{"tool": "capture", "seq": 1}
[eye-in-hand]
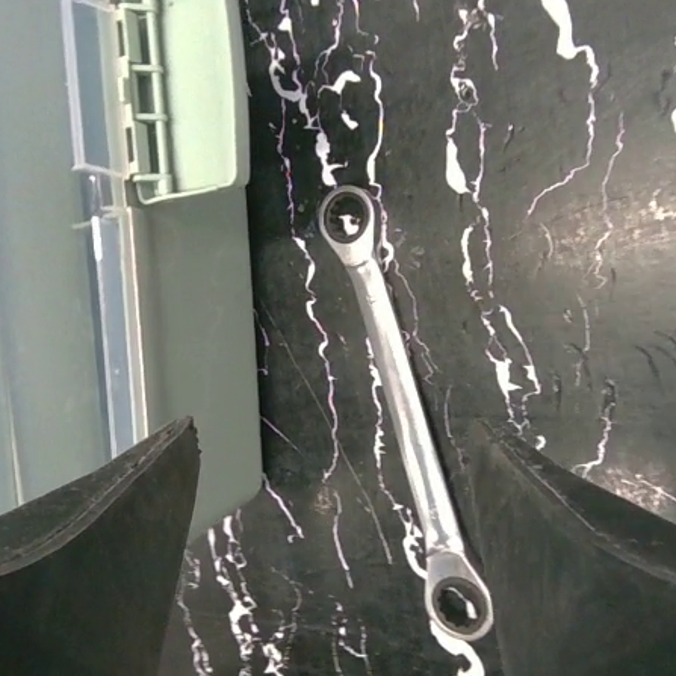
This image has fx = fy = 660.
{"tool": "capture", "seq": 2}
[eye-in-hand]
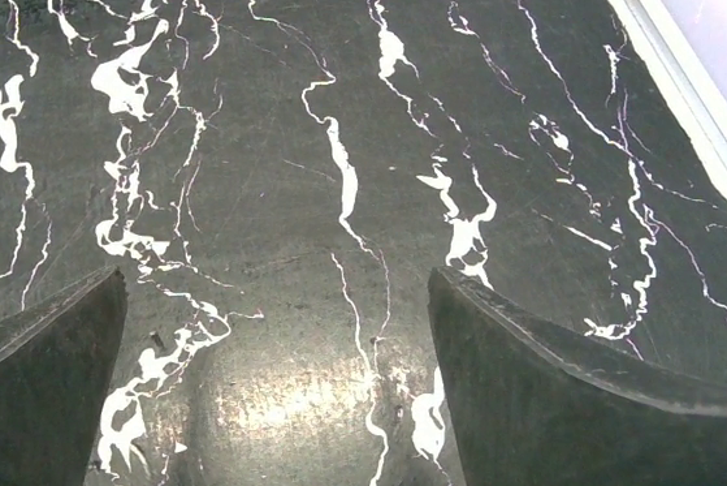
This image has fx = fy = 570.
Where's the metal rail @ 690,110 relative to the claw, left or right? right
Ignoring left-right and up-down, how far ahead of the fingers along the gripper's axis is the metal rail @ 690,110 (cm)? 10.3 cm
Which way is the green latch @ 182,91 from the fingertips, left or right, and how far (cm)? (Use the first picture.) left by 5.5 cm
